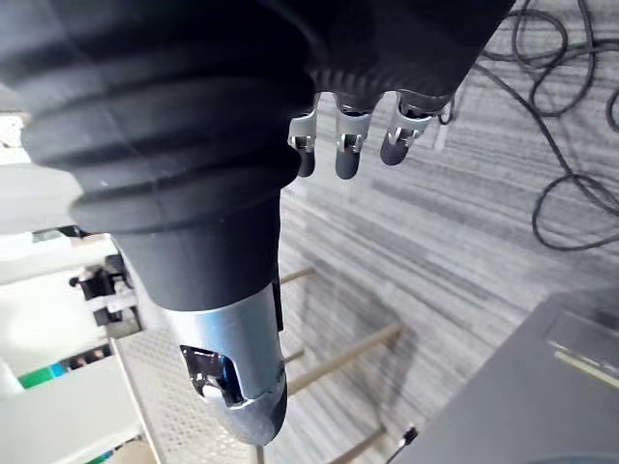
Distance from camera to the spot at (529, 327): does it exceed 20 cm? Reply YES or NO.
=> YES
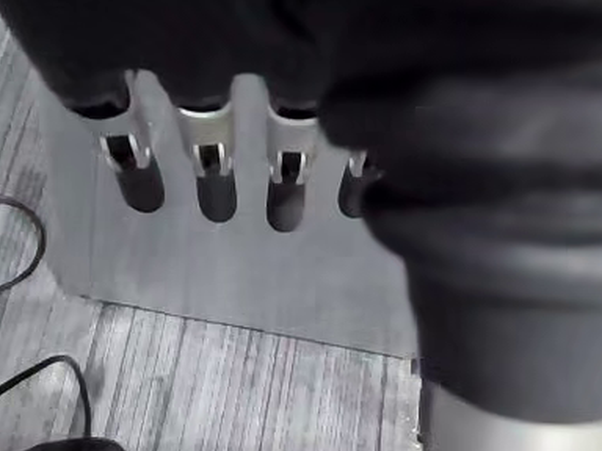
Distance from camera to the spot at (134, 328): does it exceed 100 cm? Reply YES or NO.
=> NO
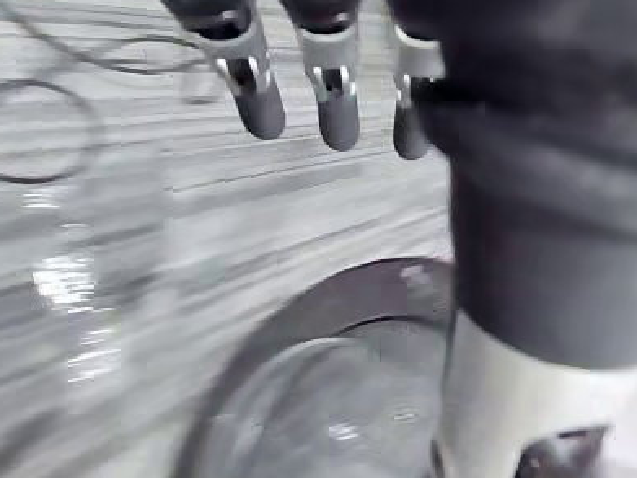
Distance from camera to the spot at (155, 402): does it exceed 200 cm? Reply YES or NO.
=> NO
